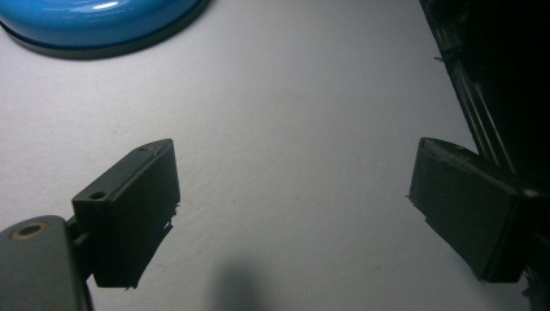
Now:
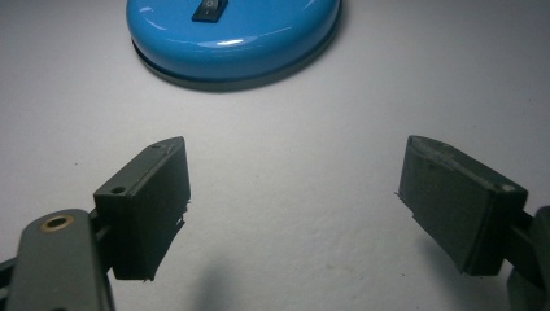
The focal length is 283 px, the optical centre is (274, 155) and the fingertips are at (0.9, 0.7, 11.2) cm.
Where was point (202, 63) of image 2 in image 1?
[71, 30]
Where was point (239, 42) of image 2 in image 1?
[113, 4]
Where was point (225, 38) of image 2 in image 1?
[99, 1]
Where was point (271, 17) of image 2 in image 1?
out of view
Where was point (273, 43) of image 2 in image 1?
[146, 5]
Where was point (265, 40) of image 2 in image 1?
[138, 3]
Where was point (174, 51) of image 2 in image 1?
[41, 19]
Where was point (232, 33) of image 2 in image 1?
out of view
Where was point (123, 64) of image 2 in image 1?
out of view
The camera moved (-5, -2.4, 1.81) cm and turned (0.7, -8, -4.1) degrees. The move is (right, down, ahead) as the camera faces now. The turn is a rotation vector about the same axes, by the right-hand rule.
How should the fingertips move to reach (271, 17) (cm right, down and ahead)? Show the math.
In image 1: out of view, so can't triangulate
Estimated depth ≈ 15.7 cm
Right of the camera = (x - centre x) · depth / focal length = (271 - 274) · 15.7 / 283 = -0.2 cm
Down from the camera = (y - centre y) · depth / focal length = (17 - 155) · 15.7 / 283 = -7.7 cm
Offset = (right, down, depth) - fingertips = (-0.2, -7.7, 15.7) - (0.9, 0.7, 11.2) = (-1.1, -8.4, 4.5) cm
If I closed now, would that point be between the fingertips? no
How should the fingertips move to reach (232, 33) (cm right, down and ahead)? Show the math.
In image 1: out of view, so can't triangulate
Estimated depth ≈ 15.2 cm
Right of the camera = (x - centre x) · depth / focal length = (232 - 274) · 15.2 / 283 = -2.3 cm
Down from the camera = (y - centre y) · depth / focal length = (33 - 155) · 15.2 / 283 = -6.6 cm
Offset = (right, down, depth) - fingertips = (-2.3, -6.6, 15.2) - (0.9, 0.7, 11.2) = (-3.2, -7.3, 4.0) cm
If I closed now, would that point be between the fingertips? no
